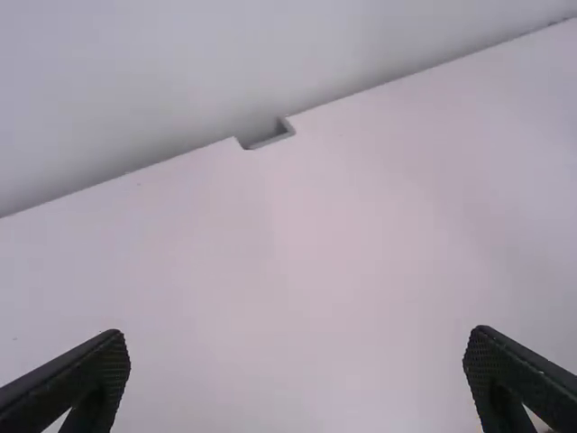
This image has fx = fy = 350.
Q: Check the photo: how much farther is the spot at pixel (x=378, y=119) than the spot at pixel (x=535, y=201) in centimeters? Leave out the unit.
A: 7.0
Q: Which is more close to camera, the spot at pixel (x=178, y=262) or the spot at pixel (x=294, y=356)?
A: spot at pixel (x=294, y=356)
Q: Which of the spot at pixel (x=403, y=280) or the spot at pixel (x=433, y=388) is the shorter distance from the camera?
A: spot at pixel (x=433, y=388)
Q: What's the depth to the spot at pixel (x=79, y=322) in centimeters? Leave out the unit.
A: 28.0
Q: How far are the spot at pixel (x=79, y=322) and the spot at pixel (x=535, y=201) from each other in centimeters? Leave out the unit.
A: 43.9
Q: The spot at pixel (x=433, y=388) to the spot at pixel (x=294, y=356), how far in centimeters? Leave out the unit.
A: 10.5
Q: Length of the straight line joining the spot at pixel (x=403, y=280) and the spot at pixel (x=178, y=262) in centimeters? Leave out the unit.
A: 19.9
